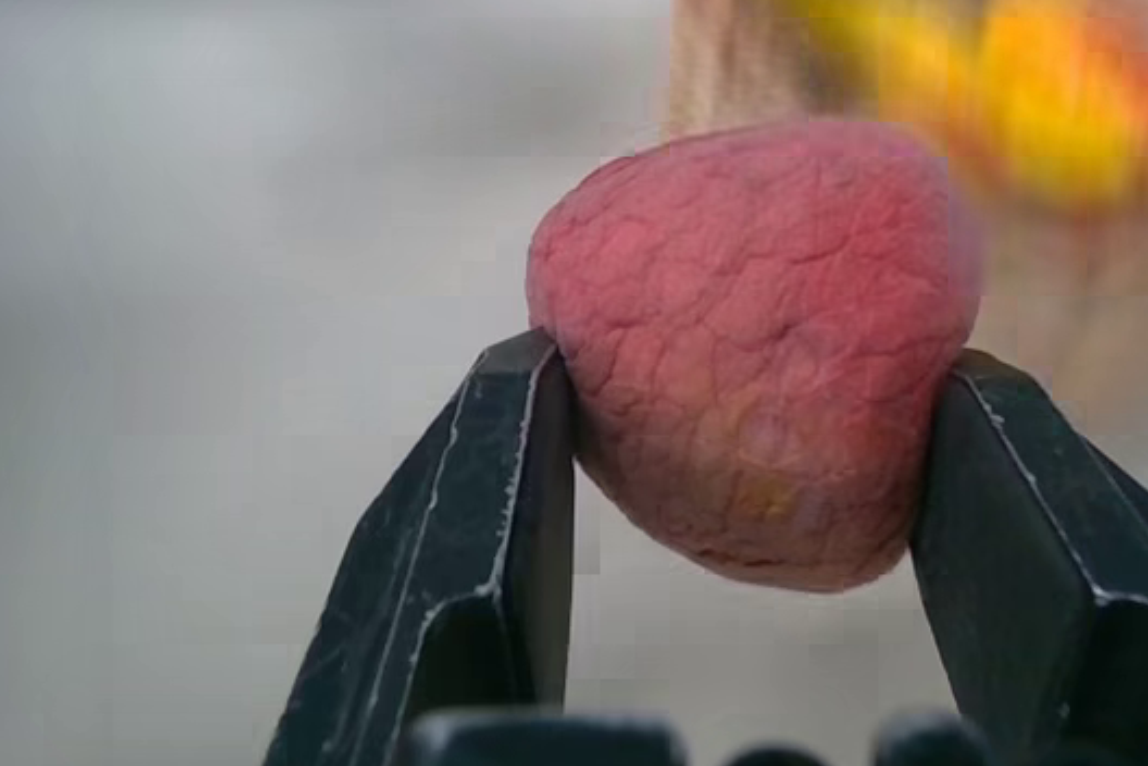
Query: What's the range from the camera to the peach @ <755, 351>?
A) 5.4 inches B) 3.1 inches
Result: B)
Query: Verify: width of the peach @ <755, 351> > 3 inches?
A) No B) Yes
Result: A)
